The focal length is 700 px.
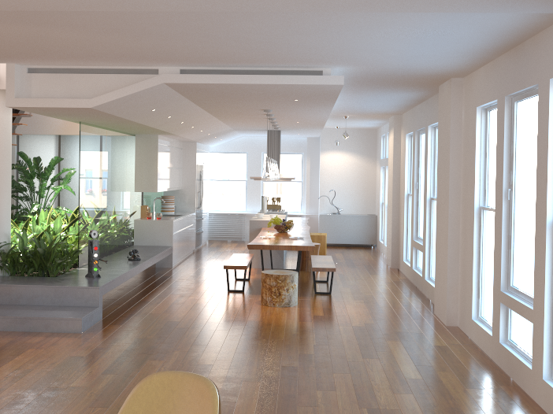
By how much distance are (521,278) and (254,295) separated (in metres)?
4.33

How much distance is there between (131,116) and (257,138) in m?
8.60

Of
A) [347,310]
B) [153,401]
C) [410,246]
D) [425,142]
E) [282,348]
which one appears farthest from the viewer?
[410,246]

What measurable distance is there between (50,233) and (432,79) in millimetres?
5261

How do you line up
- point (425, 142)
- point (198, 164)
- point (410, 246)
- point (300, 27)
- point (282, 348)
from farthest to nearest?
point (198, 164)
point (410, 246)
point (425, 142)
point (282, 348)
point (300, 27)

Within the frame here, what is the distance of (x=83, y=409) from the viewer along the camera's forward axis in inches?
188

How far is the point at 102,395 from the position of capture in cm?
509

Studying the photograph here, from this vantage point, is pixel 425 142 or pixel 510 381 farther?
pixel 425 142

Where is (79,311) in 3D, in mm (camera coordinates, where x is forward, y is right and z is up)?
(7341, -2074, -1096)

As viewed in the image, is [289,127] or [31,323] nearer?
[31,323]

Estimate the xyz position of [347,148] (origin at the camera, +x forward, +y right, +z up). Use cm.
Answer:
(1625, 166, 137)

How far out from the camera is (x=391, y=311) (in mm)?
8484

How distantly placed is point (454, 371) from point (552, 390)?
1178 millimetres

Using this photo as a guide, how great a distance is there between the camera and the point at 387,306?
878 cm

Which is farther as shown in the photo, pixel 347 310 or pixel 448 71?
pixel 347 310

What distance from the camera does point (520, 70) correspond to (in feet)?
18.4

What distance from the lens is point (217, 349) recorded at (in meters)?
6.50

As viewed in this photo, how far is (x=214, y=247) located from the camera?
15298mm

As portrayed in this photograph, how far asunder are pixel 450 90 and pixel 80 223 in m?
4.90

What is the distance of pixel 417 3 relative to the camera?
13.1ft

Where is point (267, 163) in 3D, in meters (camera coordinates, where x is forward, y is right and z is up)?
(9.75, -0.13, 0.61)

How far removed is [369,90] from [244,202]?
28.0 feet

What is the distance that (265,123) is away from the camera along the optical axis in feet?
40.2
